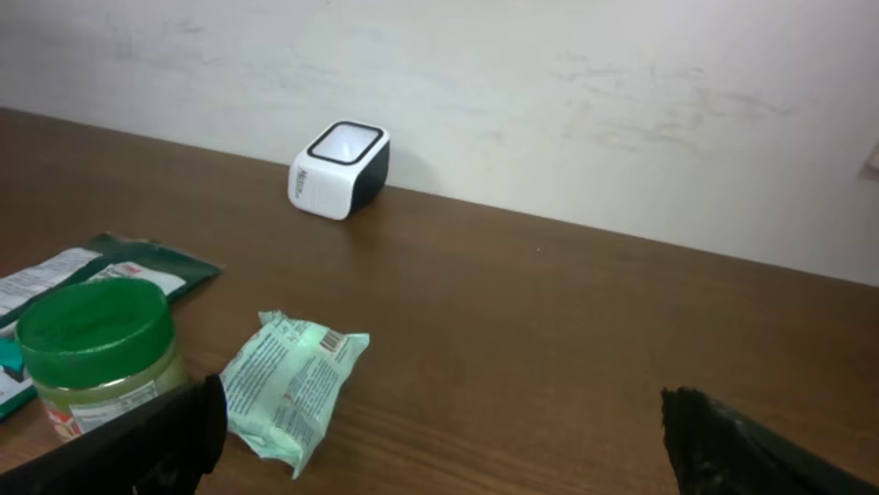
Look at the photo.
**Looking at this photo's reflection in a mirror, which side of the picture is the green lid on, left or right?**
right

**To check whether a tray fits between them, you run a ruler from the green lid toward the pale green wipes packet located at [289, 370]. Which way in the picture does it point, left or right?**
right

